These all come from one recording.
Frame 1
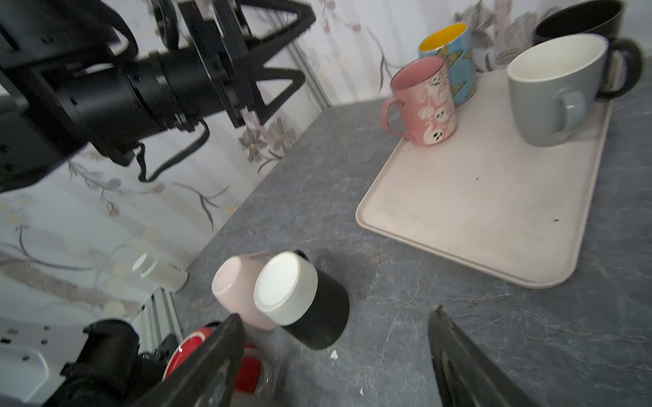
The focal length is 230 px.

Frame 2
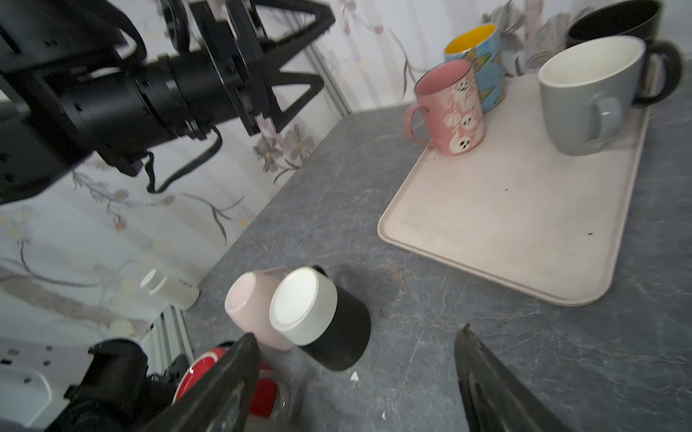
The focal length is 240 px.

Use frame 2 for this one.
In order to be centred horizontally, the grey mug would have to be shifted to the left.
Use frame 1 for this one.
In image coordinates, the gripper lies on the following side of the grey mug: left.
